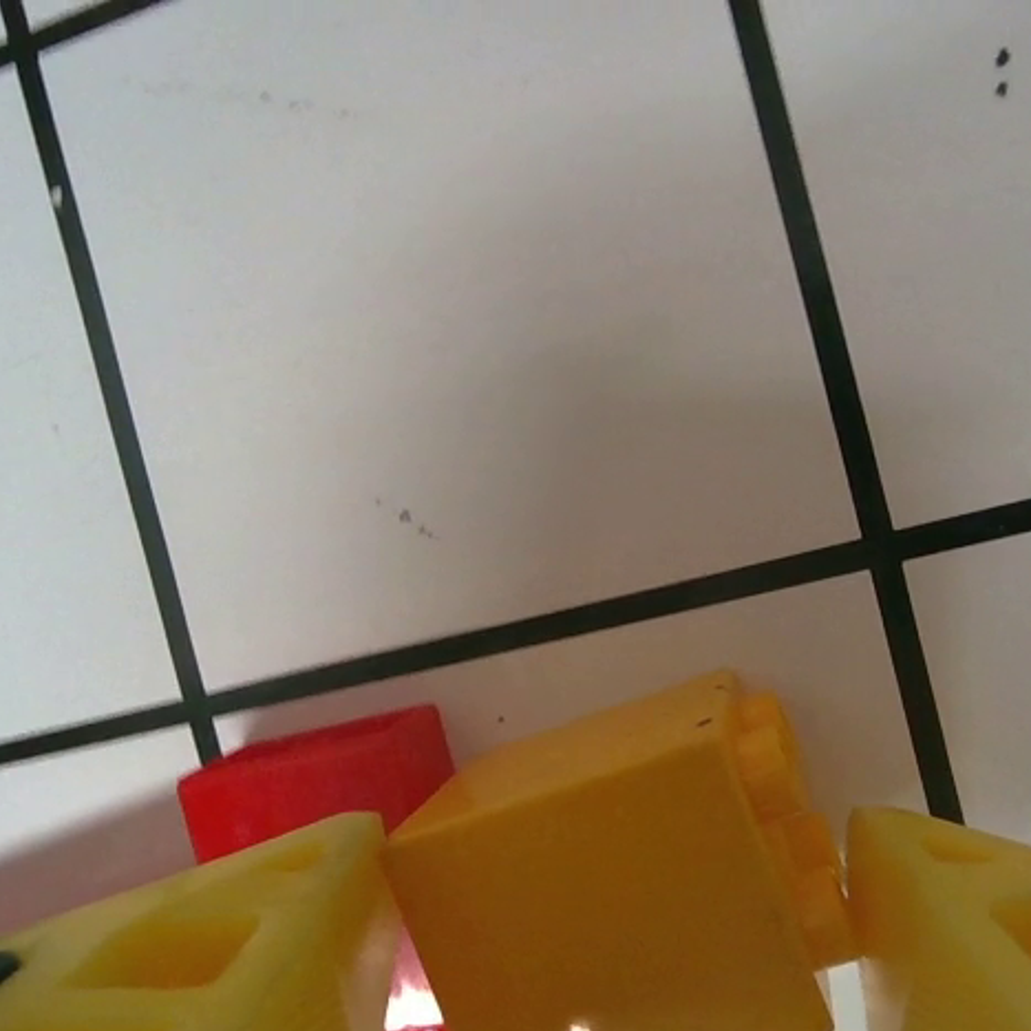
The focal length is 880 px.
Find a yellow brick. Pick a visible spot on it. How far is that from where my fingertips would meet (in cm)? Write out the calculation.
Where the fingertips would meet: at (619, 861), depth ≈ 9.3 cm
Yellow brick: at (623, 884), depth ≈ 8.5 cm
Forward = object depth - fingertip depth = 8.5 - 9.3 = -0.8 cm
Right of the fingertips ≈ 0.0 cm
Down from the fingertips ≈ -0.1 cm
Straight-line distance = √(forward² + right² + down²) = √((-0.8)² + 0.0² + (-0.1)²) = 0.8 cm
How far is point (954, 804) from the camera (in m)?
0.110
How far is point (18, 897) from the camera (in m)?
0.137
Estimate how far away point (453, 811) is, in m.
0.094
